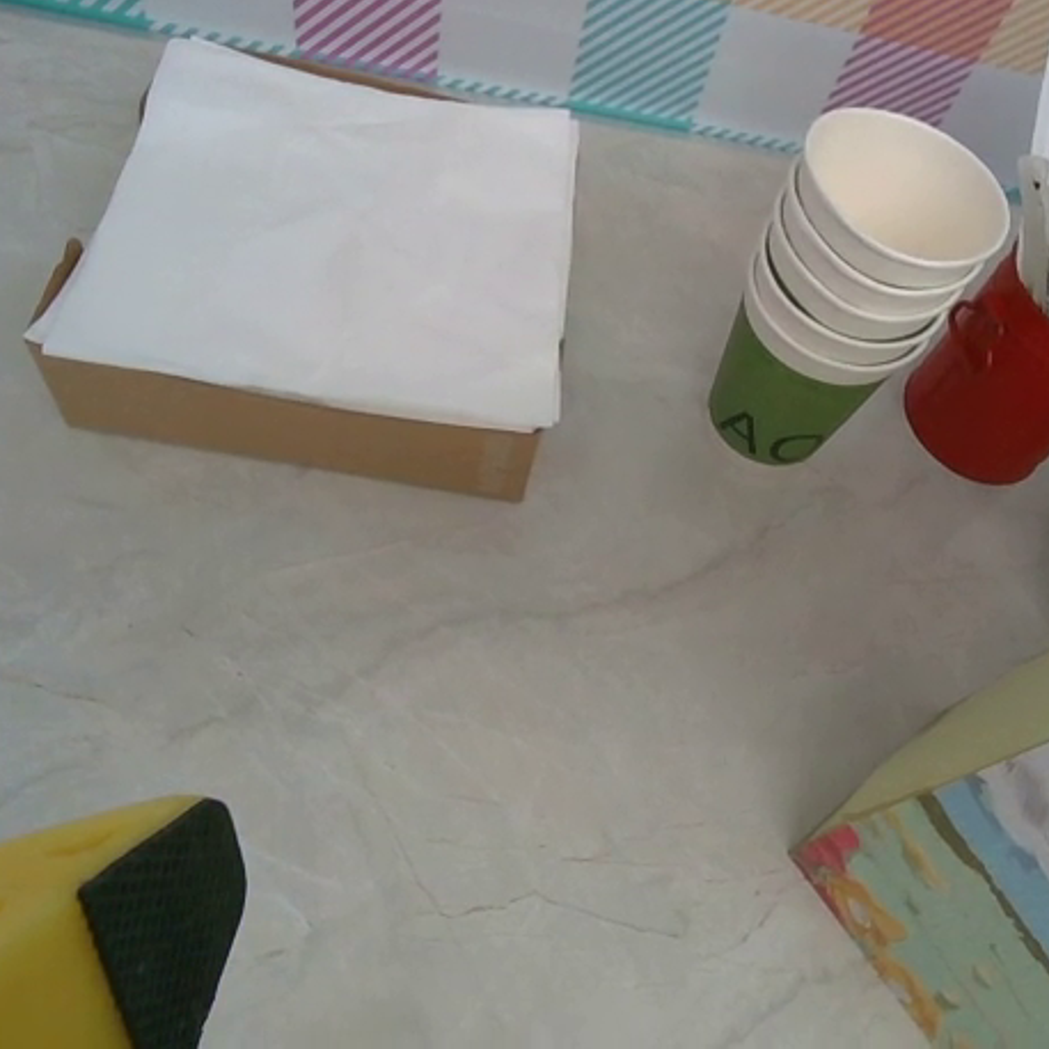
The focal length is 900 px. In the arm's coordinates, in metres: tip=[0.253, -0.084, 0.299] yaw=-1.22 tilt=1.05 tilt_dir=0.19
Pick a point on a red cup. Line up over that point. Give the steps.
Red cup: pixel (1004, 385)
Going straight down, the gripper lands at: (442, 1014)
Gap right in the picture ~ 0.241 m
Gap up in the picture ~ 0.278 m
Picture right, in the arm's axes = (cos(yaw), sin(yaw)) = (cos(-1.22), sin(-1.22)) = (0.344, -0.939)
Picture up, in the arm's axes = (-sin(yaw), cos(yaw)) = (0.939, 0.344)
Move = gap right * picture right + gap up * picture up = 0.241 * (0.344, -0.939) + 0.278 * (0.939, 0.344) = (0.344, -0.131) m
Goal = tip + move = (0.253, -0.084) + (0.344, -0.131) = (0.597, -0.215) m
Distance to move = sqrt(0.344**2 + (-0.131)**2) = 0.368 m
Lined up already (within 0.02 m)? 0.368 >= 0.02, so no
